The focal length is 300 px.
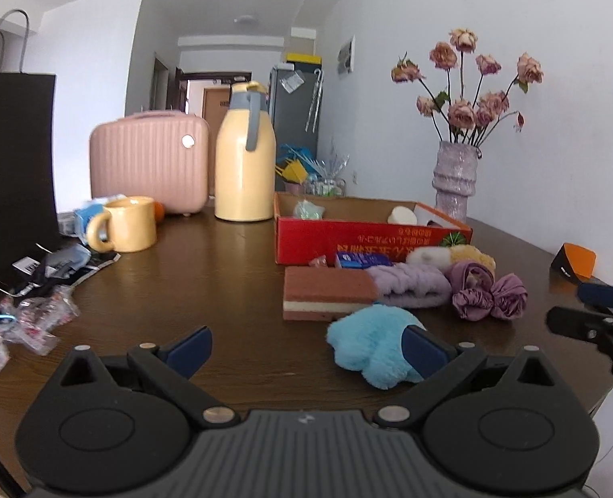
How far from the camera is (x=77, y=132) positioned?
2.10 metres

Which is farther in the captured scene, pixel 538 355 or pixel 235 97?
pixel 235 97

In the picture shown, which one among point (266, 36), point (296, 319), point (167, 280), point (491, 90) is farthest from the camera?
point (266, 36)

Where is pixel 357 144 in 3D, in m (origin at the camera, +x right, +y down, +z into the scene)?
(0.370, -0.766, 2.084)

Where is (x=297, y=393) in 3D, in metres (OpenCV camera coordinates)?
(-0.007, 0.107, 0.204)

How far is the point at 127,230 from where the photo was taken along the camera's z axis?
42.3 cm

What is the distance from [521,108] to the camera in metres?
0.68

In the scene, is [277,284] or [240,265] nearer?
[277,284]

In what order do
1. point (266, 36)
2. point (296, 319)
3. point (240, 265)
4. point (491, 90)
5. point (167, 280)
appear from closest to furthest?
point (296, 319)
point (167, 280)
point (240, 265)
point (491, 90)
point (266, 36)

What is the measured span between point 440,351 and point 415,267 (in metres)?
0.26

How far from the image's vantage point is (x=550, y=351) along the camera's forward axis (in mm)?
241

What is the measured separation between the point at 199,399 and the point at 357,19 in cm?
266.2

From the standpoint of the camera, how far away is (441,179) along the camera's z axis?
0.78 meters

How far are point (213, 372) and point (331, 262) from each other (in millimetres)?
258

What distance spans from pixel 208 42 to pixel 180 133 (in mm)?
4315

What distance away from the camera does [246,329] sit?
27.7 cm

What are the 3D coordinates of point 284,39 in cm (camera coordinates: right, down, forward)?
(-34.3, -318.8, 375.2)

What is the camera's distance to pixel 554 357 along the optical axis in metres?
0.23

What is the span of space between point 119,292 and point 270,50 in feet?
16.06

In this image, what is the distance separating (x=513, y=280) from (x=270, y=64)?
489.8 cm

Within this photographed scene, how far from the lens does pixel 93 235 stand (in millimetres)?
372

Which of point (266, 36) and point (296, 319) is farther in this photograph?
point (266, 36)

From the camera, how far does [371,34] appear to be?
5.536 ft
